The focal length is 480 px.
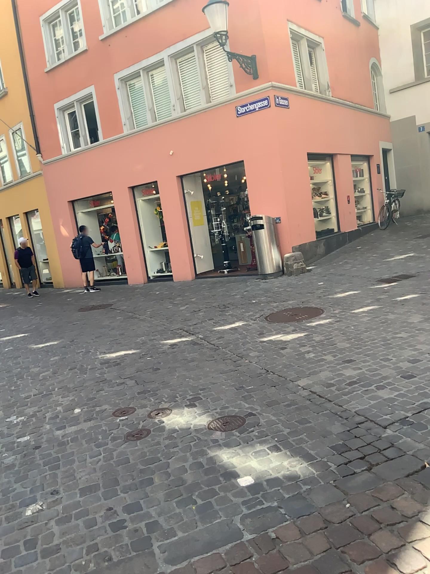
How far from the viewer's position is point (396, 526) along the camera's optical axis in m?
1.95

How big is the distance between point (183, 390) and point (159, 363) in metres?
0.95

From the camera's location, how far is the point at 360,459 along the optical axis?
2480 mm

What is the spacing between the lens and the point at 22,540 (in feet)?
7.28

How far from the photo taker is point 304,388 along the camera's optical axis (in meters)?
3.57

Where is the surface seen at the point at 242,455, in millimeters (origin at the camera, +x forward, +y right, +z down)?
(2678, 146, 950)

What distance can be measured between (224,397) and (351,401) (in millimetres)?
945

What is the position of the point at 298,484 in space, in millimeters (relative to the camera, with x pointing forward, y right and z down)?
(2330, 399, 968)

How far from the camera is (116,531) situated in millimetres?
2158

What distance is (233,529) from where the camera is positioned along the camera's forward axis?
6.76 feet

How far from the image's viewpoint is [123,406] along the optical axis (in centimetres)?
370

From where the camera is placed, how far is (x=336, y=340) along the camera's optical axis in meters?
4.61

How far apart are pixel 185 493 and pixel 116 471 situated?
521 millimetres

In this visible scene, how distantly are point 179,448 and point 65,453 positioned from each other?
0.77 meters

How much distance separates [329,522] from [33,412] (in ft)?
8.86

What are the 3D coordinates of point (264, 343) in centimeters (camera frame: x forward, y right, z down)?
(491, 50, 59)

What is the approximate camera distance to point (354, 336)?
15.2 ft
